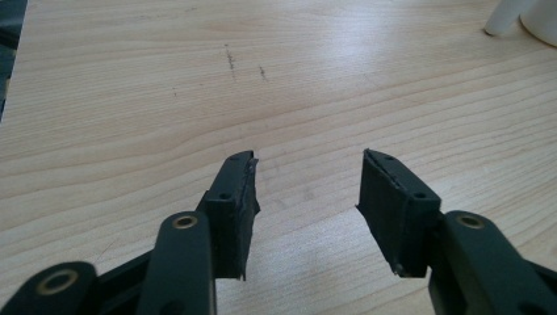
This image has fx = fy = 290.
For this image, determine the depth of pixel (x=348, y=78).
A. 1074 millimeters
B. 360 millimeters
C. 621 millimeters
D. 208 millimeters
D
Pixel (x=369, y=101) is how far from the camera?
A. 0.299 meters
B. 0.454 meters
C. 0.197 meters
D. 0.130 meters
C
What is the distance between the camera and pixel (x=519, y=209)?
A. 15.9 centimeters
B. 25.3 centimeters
A
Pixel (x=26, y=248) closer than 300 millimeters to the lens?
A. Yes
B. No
A
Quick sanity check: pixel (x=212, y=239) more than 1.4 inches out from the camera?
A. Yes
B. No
A
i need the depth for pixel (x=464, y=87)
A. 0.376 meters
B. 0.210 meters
B
